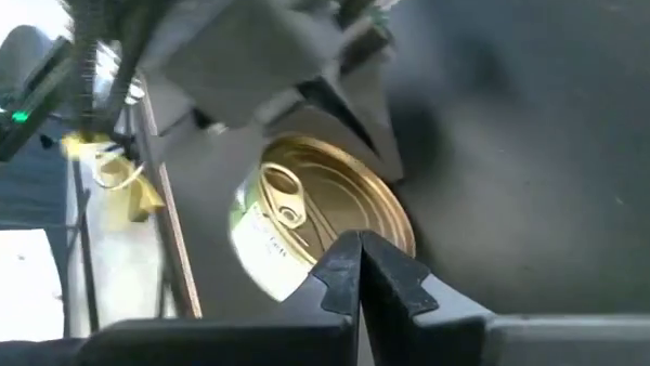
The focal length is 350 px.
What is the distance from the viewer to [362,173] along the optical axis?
191mm

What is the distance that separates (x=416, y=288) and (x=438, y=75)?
17.5 centimetres

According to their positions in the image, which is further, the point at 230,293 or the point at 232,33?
the point at 230,293

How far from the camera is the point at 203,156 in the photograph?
0.986ft

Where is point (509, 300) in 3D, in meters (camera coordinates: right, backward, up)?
(0.089, -0.167, -0.056)

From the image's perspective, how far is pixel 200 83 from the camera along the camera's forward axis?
11.4 centimetres

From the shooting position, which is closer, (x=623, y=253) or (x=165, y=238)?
(x=623, y=253)

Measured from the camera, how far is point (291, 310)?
0.194 feet

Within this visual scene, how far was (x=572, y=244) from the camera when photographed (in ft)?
0.523

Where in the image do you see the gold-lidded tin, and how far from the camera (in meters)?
[320,232], 0.171 meters

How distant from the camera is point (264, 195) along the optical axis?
16.1 centimetres

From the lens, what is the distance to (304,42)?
108 mm

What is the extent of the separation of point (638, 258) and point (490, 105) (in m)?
0.097

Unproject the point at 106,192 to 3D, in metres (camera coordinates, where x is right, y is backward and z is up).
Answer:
(-1.082, -1.741, -0.046)

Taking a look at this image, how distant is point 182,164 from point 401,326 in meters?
0.288

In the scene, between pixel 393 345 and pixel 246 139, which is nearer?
pixel 393 345

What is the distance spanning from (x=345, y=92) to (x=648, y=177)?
13.9 centimetres

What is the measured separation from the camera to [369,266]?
8.2cm
